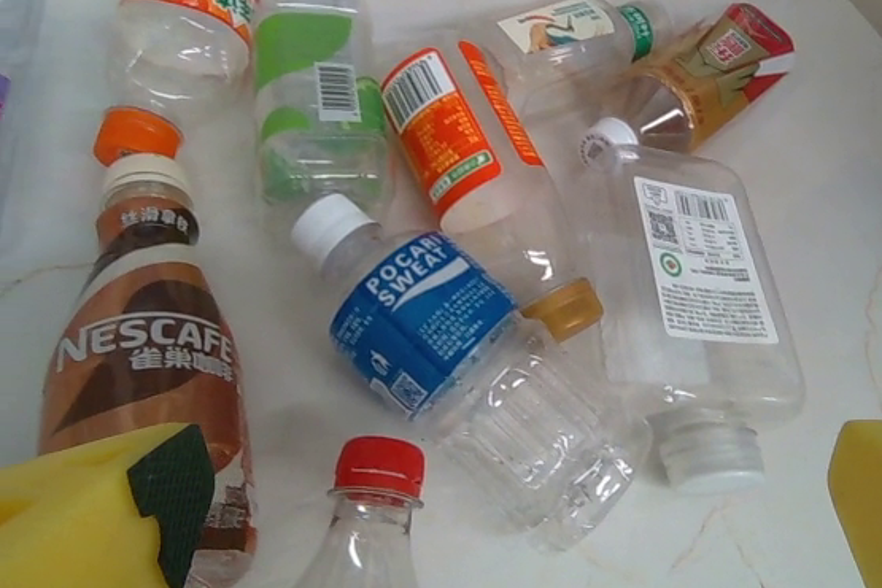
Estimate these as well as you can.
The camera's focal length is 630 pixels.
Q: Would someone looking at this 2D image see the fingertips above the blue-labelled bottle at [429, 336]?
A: no
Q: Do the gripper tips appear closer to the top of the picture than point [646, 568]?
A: yes
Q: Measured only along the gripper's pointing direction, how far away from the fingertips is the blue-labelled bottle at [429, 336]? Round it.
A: 4 inches
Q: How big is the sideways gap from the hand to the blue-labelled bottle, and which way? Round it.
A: left 1 inch
